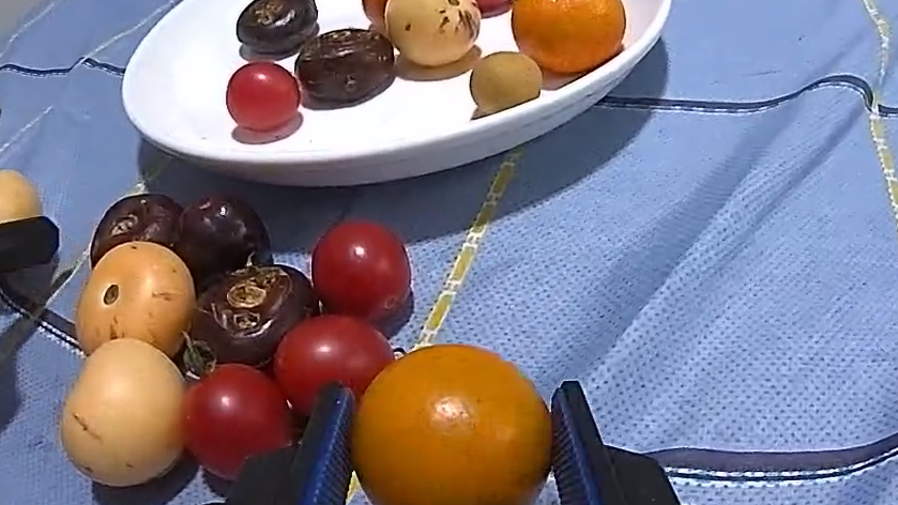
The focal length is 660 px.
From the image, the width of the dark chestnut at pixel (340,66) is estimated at four centimetres.
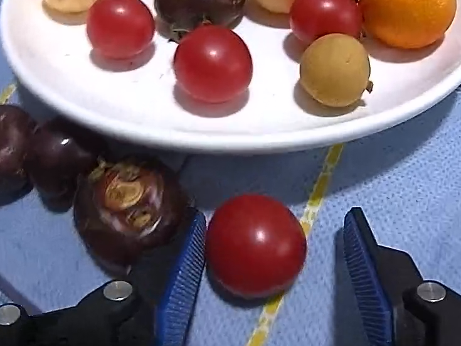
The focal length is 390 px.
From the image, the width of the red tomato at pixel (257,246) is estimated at three centimetres.
